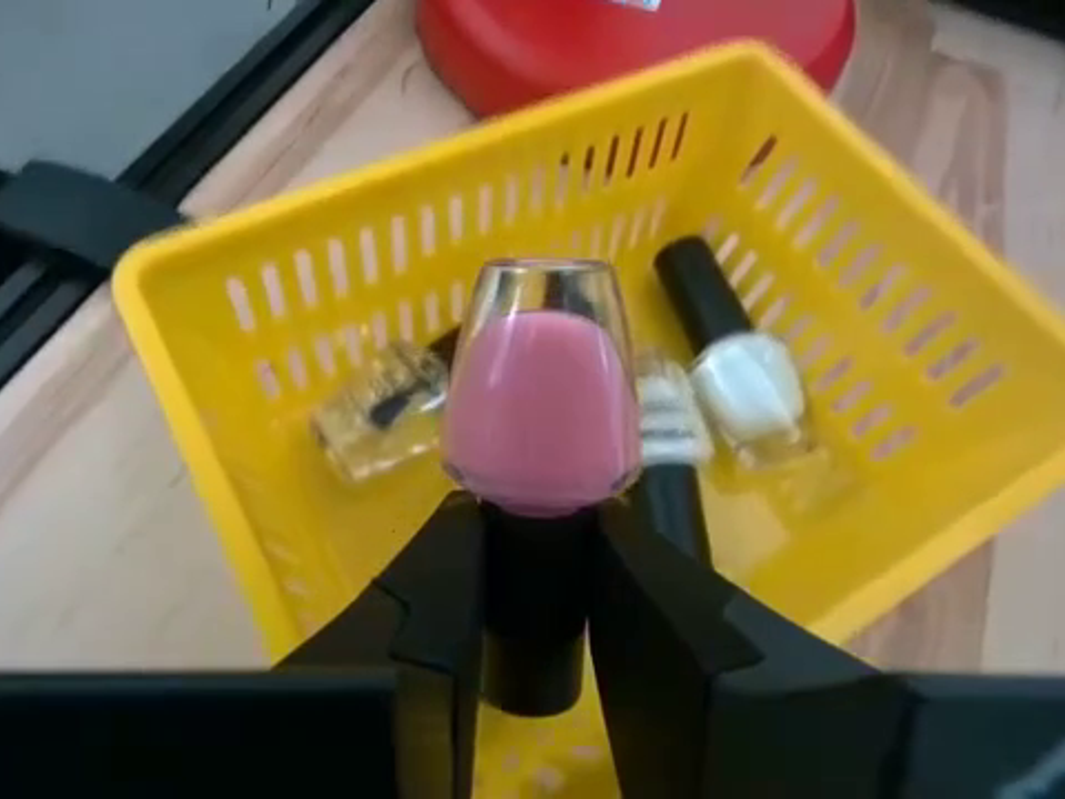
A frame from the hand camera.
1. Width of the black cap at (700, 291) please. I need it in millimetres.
15 millimetres
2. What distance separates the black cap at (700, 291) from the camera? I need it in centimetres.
18.1 centimetres
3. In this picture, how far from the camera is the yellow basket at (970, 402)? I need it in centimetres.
14.5 centimetres
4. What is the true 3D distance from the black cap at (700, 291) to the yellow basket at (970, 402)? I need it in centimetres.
6.3 centimetres
